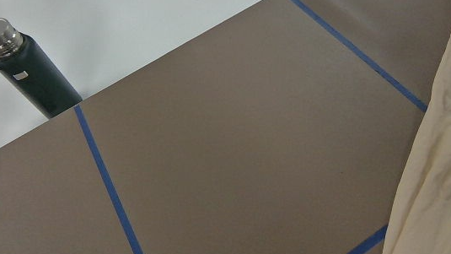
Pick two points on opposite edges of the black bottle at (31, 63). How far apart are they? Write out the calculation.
Physical size ≈ 6.4 cm
Endpoints: (11, 81), (43, 53)
Apparent size = √((43 − 11)² + (81 − 53)²) = 43 px
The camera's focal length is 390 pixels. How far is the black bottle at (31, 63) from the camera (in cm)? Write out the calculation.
Distance from the camera = focal length × physical size ÷ apparent size = 390 × 6.4 ÷ 43 = 58.0 cm
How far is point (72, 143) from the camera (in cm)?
58.2
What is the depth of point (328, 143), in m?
0.511
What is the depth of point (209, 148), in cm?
53.8
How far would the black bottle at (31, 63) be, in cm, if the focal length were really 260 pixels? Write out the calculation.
Distance from the camera = focal length × physical size ÷ apparent size = 260 × 6.4 ÷ 43 = 38.7 cm
